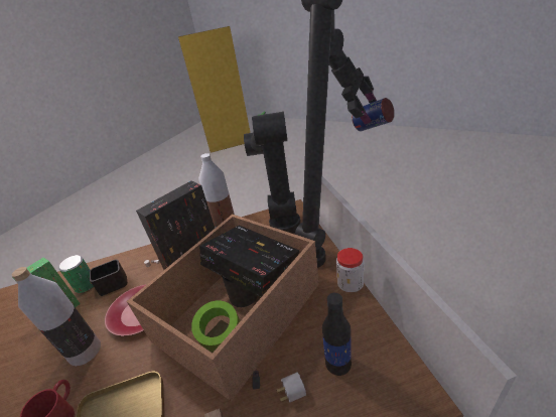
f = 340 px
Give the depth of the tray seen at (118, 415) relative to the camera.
About 74.4 centimeters.
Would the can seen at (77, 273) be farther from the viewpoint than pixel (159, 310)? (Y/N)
Y.
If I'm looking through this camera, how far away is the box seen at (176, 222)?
About 96.8 centimeters.
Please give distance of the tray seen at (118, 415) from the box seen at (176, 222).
About 49.4 centimeters.
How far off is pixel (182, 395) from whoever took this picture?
About 76.7 centimeters.
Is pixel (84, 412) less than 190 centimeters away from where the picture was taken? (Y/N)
Y.
